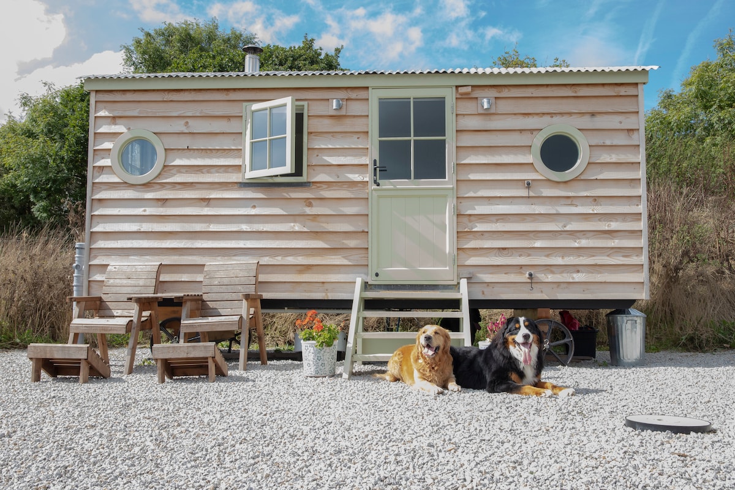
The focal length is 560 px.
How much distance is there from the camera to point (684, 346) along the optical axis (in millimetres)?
7180

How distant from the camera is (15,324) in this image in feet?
24.3

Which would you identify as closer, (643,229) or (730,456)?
(730,456)

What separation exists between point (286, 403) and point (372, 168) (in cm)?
299

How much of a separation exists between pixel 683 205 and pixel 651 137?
171 inches

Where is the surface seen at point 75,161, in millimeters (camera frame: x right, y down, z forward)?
(-7964, -2277, 15305)

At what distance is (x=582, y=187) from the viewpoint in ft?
19.4

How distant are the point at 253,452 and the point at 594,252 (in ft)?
14.6

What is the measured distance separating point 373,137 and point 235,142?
1530mm

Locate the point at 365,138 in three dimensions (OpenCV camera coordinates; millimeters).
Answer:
(-17, -1149, 6078)

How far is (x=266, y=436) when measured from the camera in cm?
293

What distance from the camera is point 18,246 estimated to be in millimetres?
8477

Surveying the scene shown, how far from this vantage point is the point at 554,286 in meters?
5.90

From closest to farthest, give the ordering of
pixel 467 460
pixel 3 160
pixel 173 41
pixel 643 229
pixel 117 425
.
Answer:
pixel 467 460, pixel 117 425, pixel 643 229, pixel 3 160, pixel 173 41

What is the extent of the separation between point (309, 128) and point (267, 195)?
2.85 ft

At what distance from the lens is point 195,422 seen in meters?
3.24

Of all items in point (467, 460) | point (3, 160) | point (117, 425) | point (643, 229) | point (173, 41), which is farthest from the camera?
point (173, 41)

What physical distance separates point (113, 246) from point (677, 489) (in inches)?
227

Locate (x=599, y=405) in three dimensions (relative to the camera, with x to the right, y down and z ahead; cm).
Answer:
(152, 105, 369)

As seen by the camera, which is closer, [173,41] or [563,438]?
[563,438]

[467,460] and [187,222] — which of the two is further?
[187,222]

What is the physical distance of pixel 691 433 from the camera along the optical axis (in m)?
2.94

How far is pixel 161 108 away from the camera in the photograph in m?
6.26
